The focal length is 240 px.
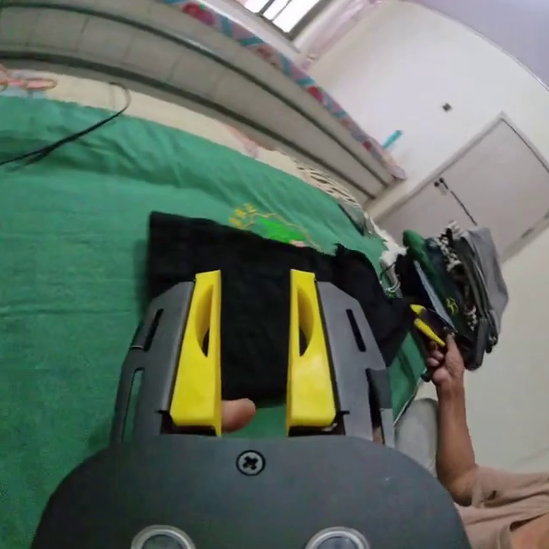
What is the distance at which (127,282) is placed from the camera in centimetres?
24.6

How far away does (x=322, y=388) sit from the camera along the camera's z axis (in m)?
0.070

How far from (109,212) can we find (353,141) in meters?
1.877

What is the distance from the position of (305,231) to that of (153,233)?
16.17 inches

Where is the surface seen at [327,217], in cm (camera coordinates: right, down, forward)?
(17.7, -18.7, 78.4)

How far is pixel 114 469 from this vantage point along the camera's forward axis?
0.124 ft

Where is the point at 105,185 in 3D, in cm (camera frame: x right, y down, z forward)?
(-25.7, -13.9, 30.1)

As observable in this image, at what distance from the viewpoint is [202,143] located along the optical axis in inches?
20.17

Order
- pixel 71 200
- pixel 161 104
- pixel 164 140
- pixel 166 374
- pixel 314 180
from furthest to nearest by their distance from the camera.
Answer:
pixel 314 180, pixel 161 104, pixel 164 140, pixel 71 200, pixel 166 374

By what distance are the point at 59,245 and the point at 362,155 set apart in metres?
2.168

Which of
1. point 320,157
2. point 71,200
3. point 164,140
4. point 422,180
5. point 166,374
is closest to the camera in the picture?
point 166,374

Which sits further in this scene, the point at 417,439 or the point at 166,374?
the point at 417,439

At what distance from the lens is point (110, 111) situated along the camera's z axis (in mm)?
363

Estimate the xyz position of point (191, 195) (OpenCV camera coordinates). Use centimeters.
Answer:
(-15.2, -14.7, 41.8)

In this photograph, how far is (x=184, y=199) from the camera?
1.305 feet

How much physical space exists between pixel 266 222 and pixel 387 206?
7.942 feet

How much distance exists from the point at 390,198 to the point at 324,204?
2.080m

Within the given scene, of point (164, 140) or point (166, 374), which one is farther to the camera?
point (164, 140)

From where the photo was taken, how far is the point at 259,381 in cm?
25.9

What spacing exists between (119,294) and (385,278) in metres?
0.866

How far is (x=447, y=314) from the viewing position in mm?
699

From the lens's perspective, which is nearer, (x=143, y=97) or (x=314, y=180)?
(x=143, y=97)

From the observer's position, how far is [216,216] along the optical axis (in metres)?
0.429
